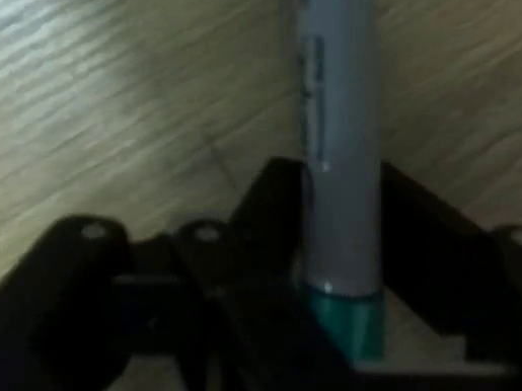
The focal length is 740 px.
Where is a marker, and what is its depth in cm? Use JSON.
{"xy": [336, 52], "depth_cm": 14.7}
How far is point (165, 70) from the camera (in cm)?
16.9
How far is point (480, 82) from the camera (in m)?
0.174
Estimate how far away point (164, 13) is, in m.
0.169
